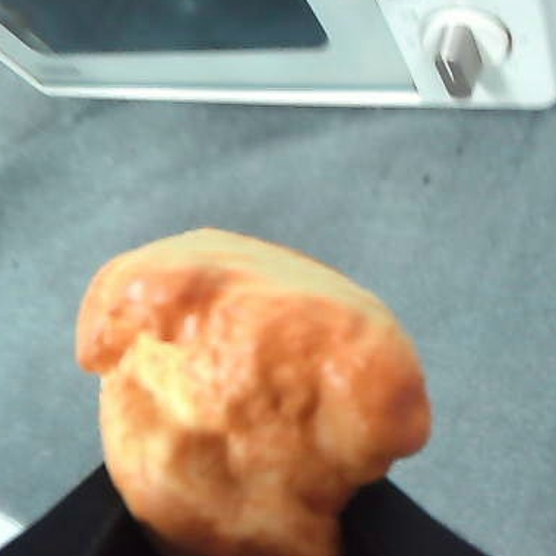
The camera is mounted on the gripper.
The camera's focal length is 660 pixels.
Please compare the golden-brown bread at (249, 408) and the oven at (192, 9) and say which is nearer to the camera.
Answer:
I'd say the golden-brown bread.
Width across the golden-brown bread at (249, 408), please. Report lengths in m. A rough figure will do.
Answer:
Something like 0.04 m.
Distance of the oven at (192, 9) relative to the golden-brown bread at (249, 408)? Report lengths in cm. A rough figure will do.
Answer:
Best guess: 30 cm.
